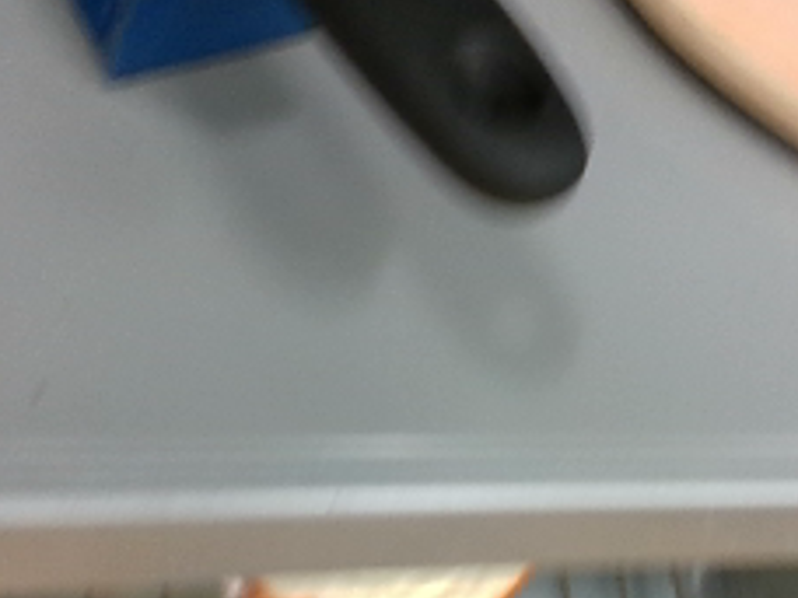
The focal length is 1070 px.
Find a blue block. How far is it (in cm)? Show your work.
Location: (145, 29)
Edge pixels: (92, 33), (299, 33)
Size in pixels = 299 - 92 = 207 px
True size: about 3.7 cm
Depth = focal length * true size / size in pixels = 1070 * 3.7 / 207 = 19.1 cm
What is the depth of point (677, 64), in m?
0.24
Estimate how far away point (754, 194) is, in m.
0.23
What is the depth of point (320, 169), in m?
0.20
